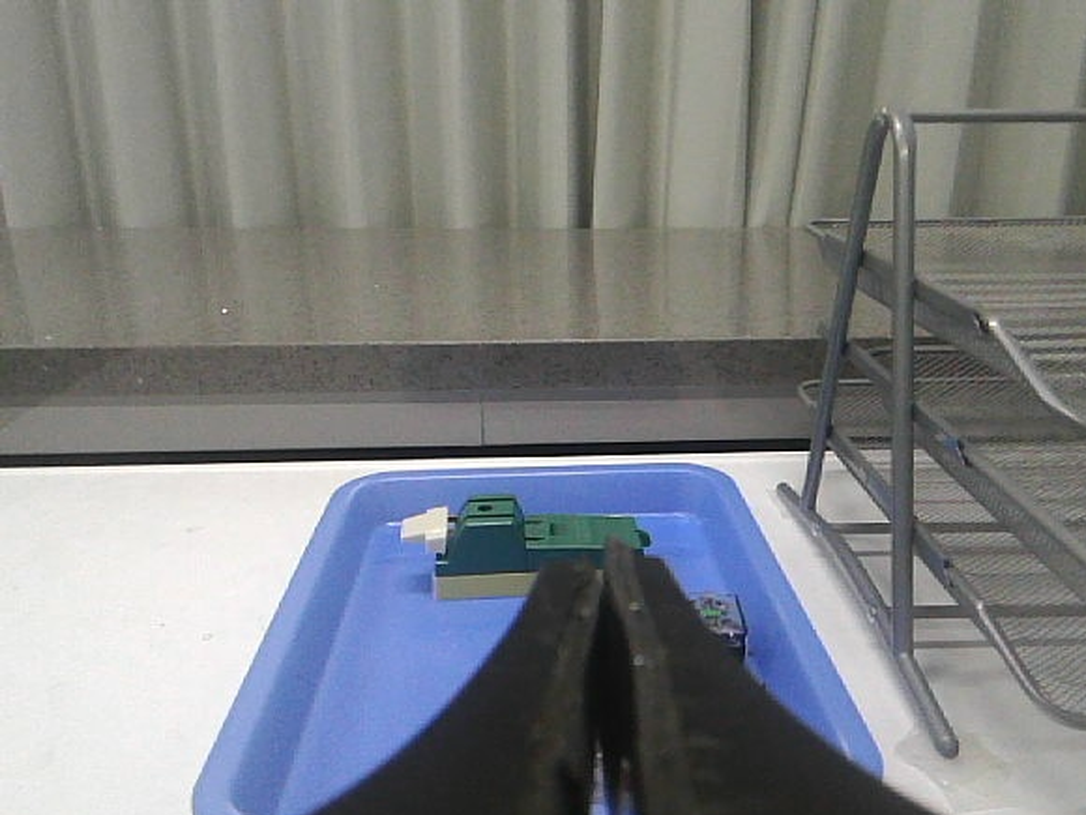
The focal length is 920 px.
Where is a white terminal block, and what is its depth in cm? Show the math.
Location: (431, 525)
Endpoints: (401, 530), (448, 530)
Span in the image = 448 - 401 = 47 px
Actual span ≈ 2.8 cm
Distance from the camera = focal length * actual span / span in the image = 920 * 2.8 / 47 = 54.8 cm
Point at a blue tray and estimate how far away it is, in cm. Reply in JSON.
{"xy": [360, 660], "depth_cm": 46.8}
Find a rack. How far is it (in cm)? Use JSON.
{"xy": [1041, 553], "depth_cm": 35.3}
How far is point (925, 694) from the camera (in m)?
0.425
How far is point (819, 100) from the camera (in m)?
1.286
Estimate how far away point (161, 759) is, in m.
0.405
